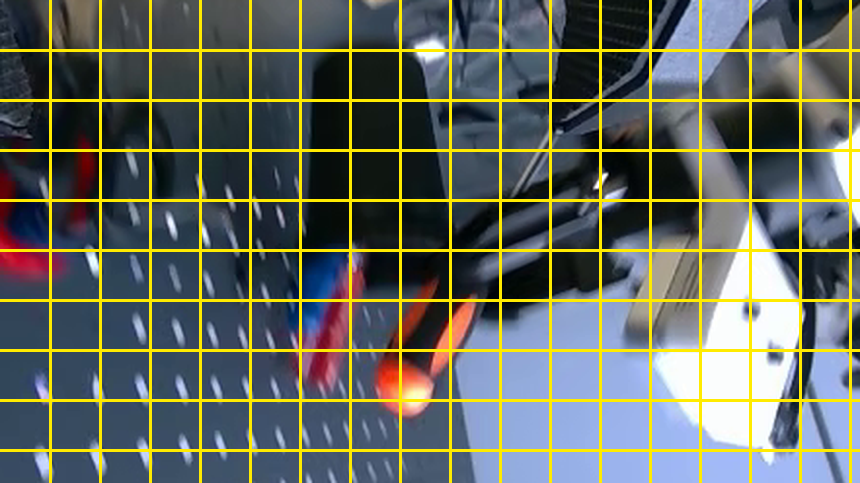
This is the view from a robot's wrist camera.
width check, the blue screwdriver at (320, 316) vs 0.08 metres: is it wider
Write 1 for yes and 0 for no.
0
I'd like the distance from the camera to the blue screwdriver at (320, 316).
0.356 metres
